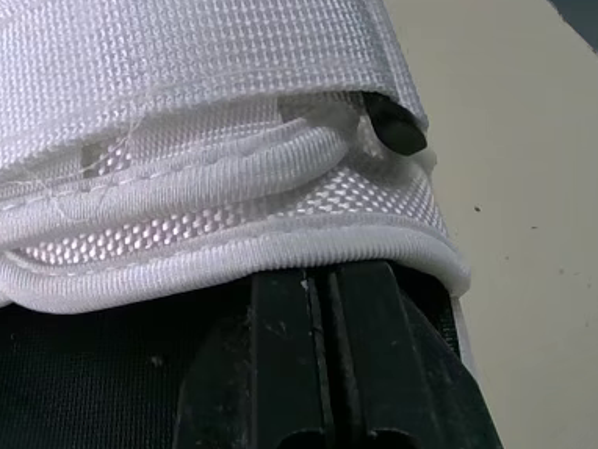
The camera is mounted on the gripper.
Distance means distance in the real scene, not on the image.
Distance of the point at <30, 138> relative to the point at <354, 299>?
4.6 cm
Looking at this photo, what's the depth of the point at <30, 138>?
7.7 cm
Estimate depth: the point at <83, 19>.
8.0 cm
